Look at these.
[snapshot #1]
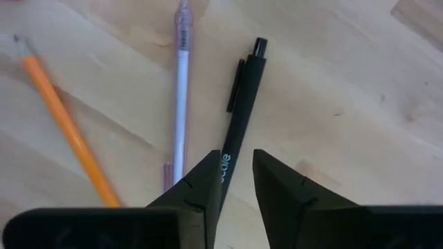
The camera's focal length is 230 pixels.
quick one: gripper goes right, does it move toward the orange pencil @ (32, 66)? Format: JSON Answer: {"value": false}
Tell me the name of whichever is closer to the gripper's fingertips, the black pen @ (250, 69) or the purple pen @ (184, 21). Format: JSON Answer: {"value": "black pen"}
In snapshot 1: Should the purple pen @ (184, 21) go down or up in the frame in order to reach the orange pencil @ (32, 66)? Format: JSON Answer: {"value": "down"}
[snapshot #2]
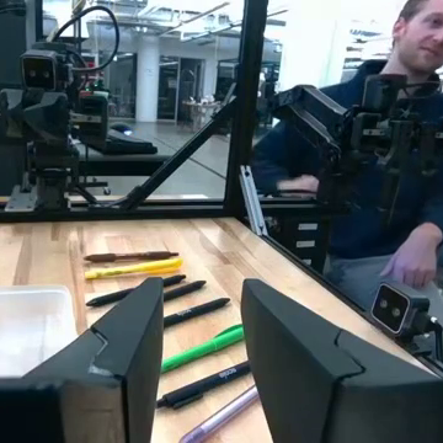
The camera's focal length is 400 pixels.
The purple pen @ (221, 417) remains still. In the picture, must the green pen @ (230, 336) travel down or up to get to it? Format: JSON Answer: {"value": "down"}
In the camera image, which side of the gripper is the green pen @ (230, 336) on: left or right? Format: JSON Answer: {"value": "right"}
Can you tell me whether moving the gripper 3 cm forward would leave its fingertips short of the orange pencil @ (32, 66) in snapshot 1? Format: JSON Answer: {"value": true}
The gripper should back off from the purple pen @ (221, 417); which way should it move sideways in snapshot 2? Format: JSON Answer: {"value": "left"}
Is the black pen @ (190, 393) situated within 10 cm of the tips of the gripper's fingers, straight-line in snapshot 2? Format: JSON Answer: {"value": false}
